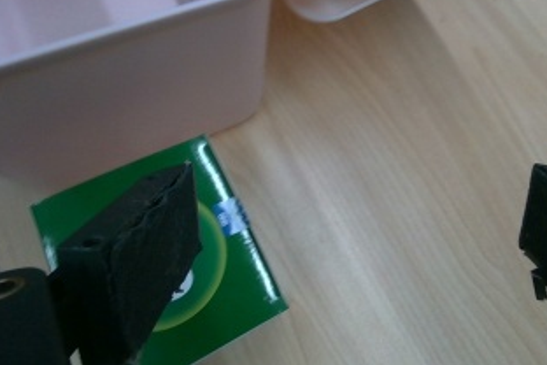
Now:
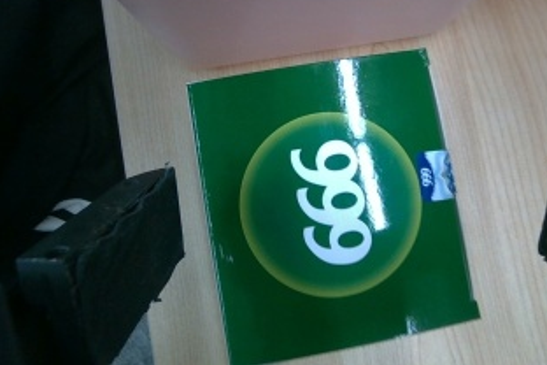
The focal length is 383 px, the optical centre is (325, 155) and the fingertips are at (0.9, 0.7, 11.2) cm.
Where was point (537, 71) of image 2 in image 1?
[338, 123]
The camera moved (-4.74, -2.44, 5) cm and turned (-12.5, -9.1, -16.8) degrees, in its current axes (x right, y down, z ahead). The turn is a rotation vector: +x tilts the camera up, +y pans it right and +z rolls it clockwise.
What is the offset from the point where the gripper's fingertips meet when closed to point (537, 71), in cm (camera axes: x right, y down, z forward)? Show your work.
In image 1: (338, 123)
Lens distortion: small
Corrected for the turn = (338, 123) rotated by (12.5, 9.1, 16.8) degrees = (423, 50)
Shift in x = 423 − 537 = -114 px
Pixels from centre = 423 − 325 = 98 px
Depth = (focal length × move right − pixels from centre × move ahead) / shift = (383 × (-4.74) − 98 × 5) / (-114) = (-1815.42 − 490) / (-114) = -2305.42 / (-114) = 20.2 cm
Right of the camera = (x − centre x) × depth / focal length = (537 − 325) × 20.2 / 383 = 11.2 cm
Down from the camera = (y − centre y) × depth / focal length = (71 − 155) × 20.2 / 383 = -4.4 cm
From the fingertips = (right, down, depth) − fingertips = (11.2, -4.4, 20.2) − (0.9, 0.7, 11.2) = (10.3, -5.1, 9.0) cm
Between the fingers? no
